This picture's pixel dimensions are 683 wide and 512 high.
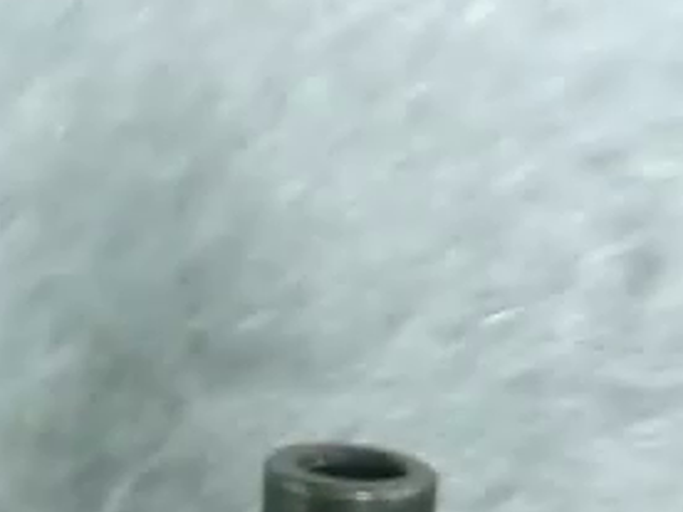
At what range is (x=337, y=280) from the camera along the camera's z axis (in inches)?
12.16

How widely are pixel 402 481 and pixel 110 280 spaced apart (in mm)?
216

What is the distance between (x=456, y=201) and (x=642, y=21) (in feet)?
0.238

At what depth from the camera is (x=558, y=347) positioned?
284mm

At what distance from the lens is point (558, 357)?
0.283 m

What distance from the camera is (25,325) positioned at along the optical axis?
33.1cm

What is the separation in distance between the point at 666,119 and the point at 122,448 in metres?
0.173

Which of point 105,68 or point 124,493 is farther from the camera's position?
point 105,68

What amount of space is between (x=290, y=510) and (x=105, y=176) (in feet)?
0.777

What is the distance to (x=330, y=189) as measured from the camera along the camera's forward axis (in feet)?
1.053

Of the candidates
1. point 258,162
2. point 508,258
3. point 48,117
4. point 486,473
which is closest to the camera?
point 486,473

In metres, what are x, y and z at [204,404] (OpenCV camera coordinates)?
(-0.038, 0.041, 0.305)

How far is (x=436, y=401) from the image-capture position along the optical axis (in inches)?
11.30

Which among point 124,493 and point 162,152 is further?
point 162,152

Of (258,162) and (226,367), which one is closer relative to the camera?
(226,367)

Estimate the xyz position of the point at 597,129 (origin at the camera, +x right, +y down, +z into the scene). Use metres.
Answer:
(0.070, -0.034, 0.305)

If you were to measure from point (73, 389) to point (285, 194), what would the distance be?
82mm

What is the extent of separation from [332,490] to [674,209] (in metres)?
0.194

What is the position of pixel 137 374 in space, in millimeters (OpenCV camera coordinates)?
(-57, 33, 315)

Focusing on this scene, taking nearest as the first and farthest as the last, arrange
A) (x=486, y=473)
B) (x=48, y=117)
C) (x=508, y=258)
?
(x=486, y=473)
(x=508, y=258)
(x=48, y=117)

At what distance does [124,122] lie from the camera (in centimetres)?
35.0

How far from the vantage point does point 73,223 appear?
1.117 ft

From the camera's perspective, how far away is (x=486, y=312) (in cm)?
29.3
